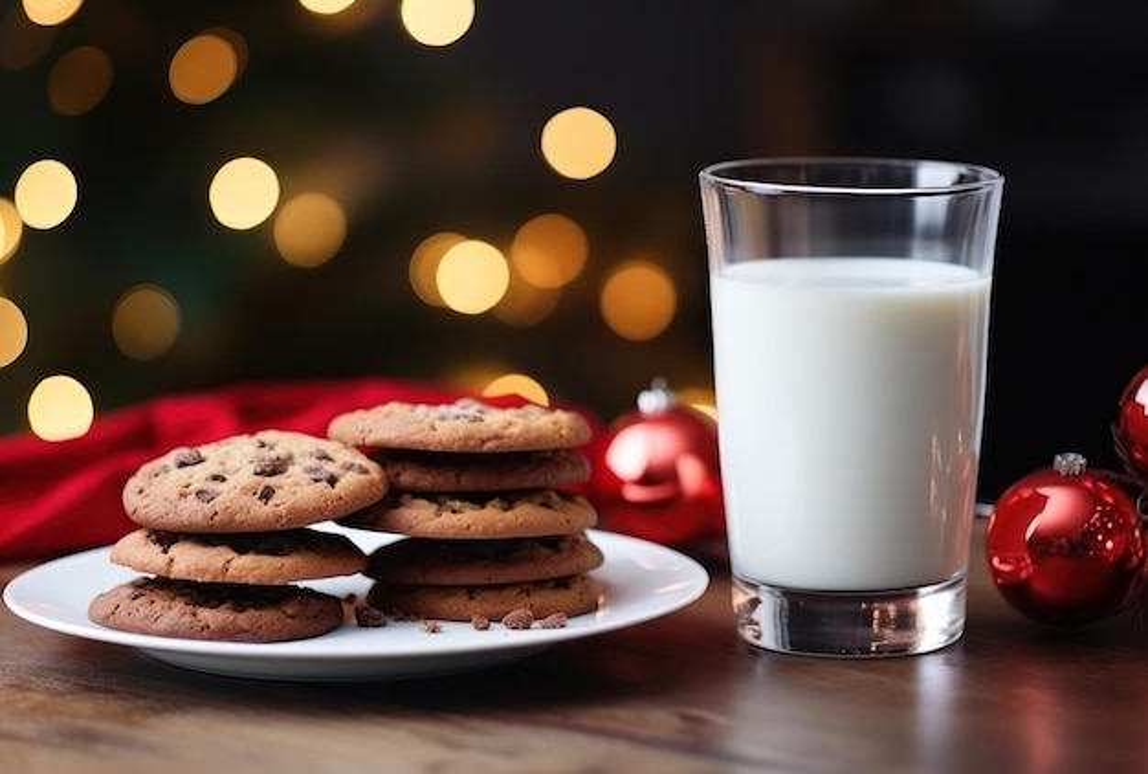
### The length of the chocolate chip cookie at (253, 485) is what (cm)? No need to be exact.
approx. 7 centimetres

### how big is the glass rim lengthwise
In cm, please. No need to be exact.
approx. 8 centimetres

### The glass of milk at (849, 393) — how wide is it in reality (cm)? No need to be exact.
approx. 7 centimetres

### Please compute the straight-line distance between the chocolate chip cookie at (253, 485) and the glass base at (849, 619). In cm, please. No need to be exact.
approx. 16 centimetres

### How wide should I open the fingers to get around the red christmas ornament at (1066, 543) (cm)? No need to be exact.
approx. 5 centimetres

